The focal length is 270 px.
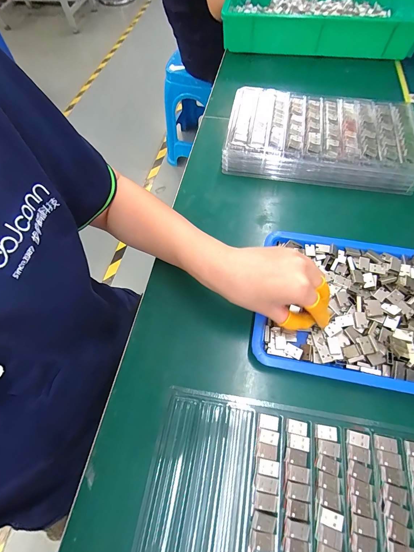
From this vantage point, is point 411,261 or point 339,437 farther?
point 411,261

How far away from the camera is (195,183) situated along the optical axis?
444mm

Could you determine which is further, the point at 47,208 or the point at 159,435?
the point at 159,435

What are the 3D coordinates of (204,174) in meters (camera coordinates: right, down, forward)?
(-0.003, -0.174, 0.458)

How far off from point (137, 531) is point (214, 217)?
14.19 inches

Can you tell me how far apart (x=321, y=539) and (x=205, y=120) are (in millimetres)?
614

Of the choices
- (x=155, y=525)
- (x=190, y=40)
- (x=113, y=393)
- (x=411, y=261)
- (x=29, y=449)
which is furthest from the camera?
(x=190, y=40)

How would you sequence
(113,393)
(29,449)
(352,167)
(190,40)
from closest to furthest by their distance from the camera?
(29,449) < (113,393) < (352,167) < (190,40)

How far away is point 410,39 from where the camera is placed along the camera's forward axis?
0.57 metres

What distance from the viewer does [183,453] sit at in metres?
0.27

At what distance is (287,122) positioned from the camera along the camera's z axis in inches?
17.21

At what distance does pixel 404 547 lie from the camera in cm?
22.4

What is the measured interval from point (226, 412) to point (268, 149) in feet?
1.22

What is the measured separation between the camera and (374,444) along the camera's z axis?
10.14 inches

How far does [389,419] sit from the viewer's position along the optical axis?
10.70 inches

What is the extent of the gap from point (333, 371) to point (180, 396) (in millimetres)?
160

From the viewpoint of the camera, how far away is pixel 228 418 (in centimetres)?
27.7

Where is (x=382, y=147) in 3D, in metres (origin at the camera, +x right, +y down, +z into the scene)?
(0.265, -0.195, 0.395)

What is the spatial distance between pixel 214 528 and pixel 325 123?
539mm

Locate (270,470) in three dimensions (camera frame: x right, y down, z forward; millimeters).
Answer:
(59, 179, 252)

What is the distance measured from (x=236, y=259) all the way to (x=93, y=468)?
0.24 meters

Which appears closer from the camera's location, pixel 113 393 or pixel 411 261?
pixel 113 393

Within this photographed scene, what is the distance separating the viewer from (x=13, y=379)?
0.651 ft
